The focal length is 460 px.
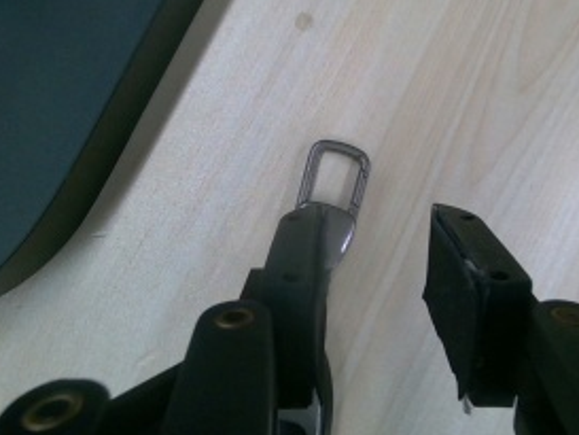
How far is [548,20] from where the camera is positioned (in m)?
0.159

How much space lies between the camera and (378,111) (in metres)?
0.158

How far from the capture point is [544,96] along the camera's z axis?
0.159 metres

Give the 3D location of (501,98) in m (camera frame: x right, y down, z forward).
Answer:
(0.077, -0.043, 0.159)

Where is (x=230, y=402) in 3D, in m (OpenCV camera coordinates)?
(-0.007, 0.023, 0.058)

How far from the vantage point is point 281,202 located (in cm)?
15.8

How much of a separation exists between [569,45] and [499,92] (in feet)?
0.108

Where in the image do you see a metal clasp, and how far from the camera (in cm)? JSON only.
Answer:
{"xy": [336, 185], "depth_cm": 15.8}

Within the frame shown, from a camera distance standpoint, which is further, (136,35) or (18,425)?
(136,35)

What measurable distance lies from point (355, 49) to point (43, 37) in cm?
10.1

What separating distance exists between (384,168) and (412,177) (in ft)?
0.034

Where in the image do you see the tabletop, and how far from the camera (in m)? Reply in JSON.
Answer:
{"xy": [522, 88], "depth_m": 0.159}

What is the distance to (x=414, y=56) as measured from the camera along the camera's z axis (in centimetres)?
15.8

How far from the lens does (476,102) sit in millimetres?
159

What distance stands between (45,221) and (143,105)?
0.047 meters

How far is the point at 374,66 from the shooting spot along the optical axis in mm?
158

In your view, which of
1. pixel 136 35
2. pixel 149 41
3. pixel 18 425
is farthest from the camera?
pixel 136 35

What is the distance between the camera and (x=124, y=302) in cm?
15.7

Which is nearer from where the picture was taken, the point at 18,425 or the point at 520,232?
the point at 18,425
